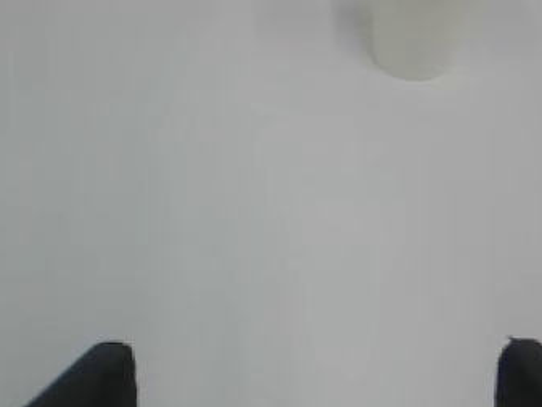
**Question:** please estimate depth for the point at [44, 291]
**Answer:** 0.410 metres

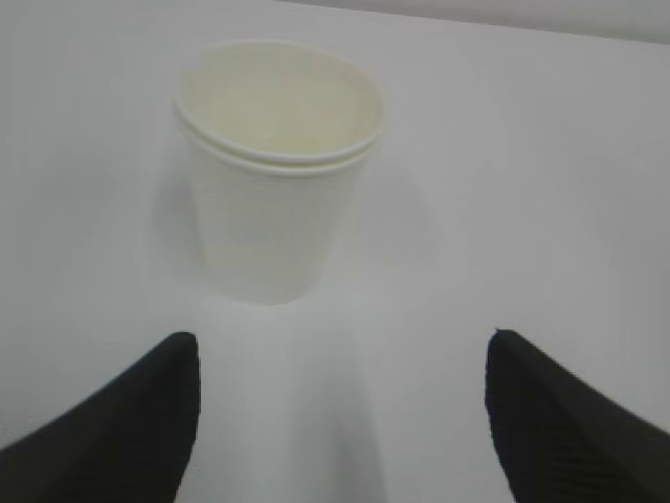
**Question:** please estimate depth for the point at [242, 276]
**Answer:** 0.207 metres

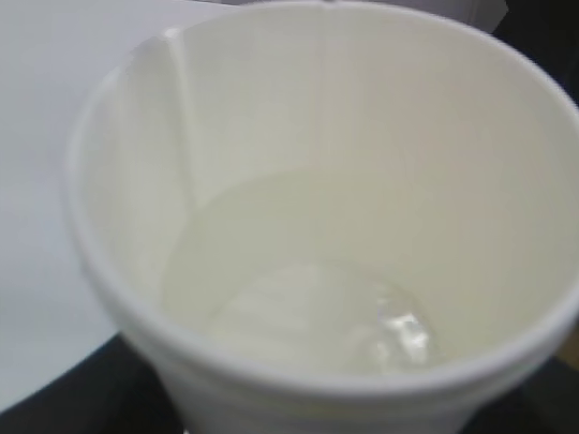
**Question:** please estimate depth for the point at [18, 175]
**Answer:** 0.365 metres

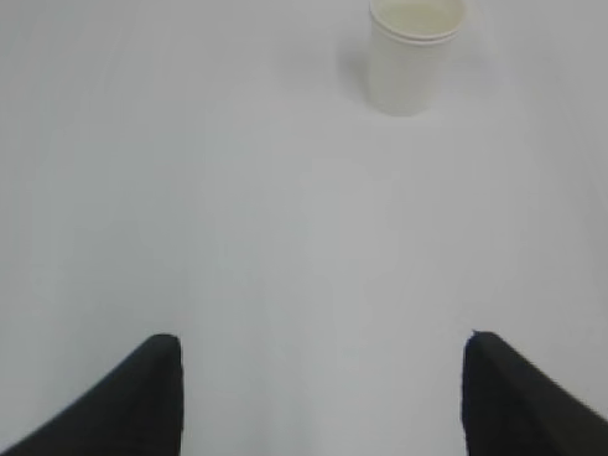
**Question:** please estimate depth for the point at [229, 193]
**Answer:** 0.451 metres

